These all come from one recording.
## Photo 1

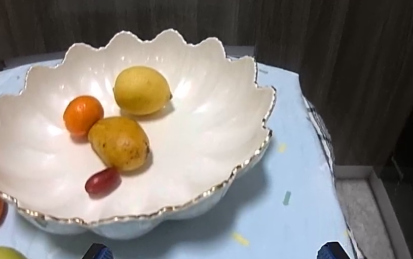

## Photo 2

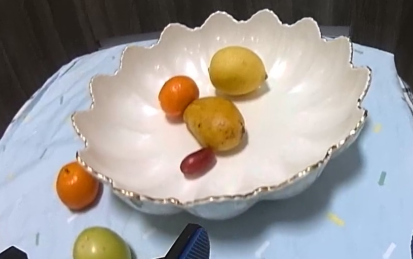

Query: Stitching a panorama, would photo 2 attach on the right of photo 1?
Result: no
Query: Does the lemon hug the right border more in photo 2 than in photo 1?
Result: yes
